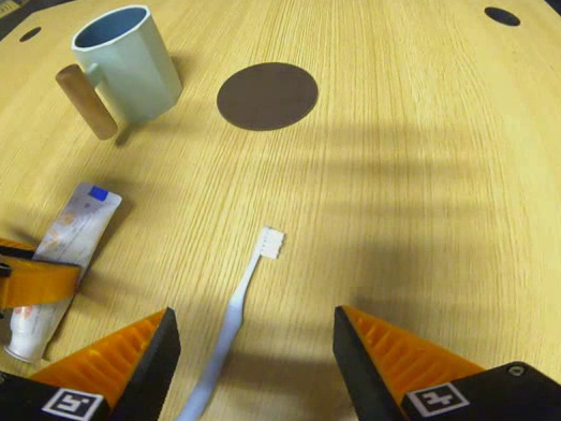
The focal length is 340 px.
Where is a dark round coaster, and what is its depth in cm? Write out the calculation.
Location: (267, 95)
Endpoints: (218, 96), (318, 96)
Span in pixels = 318 - 218 = 100 px
Real span ~ 9.5 cm
Depth = focal length * real span / span in pixels = 340 * 9.5 / 100 = 32.3 cm
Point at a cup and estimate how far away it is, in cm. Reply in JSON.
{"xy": [129, 73], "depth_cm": 28.1}
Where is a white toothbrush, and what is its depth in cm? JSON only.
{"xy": [271, 236], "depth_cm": 22.5}
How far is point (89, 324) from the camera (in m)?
0.207
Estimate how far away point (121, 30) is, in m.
0.311
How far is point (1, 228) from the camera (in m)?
0.278
